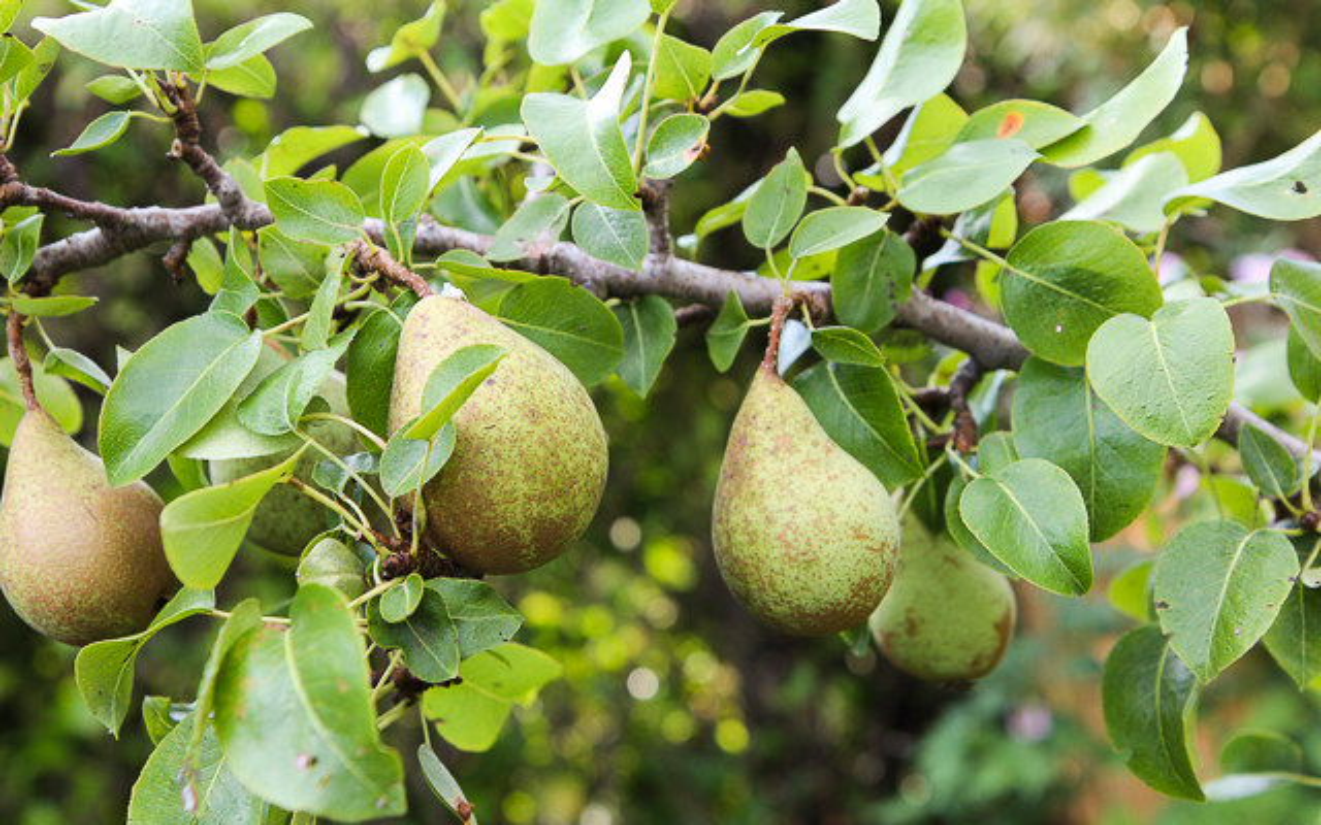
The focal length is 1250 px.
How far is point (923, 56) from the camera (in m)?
0.43
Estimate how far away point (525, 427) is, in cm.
33.8
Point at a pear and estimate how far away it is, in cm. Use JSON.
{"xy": [502, 444], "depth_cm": 33.5}
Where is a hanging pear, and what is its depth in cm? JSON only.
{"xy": [799, 514], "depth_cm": 38.4}
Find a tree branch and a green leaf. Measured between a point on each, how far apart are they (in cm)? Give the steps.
Tree branch: at (597, 275), depth ≈ 43.4 cm
Green leaf: at (1086, 444), depth ≈ 40.4 cm
Offset in the image plane ≈ 17.0 cm
Depth offset = 43.4 - 40.4 = 3.0 cm
Straight-line distance = √(offset in the image plane² + depth offset²) = √(17.0² + 3.0²) = 17.3 cm
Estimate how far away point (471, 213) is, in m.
0.51
